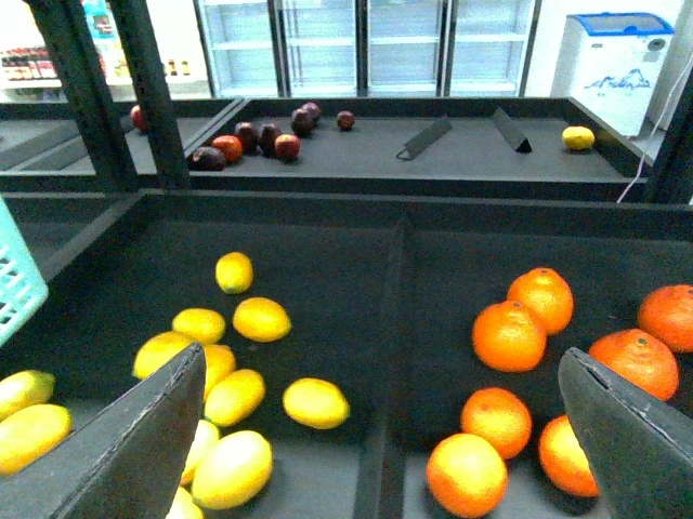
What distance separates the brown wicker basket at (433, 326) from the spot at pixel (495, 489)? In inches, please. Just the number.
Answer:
No brown wicker basket in view
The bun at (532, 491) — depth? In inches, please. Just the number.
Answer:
Not in this picture
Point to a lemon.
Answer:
(315, 402)
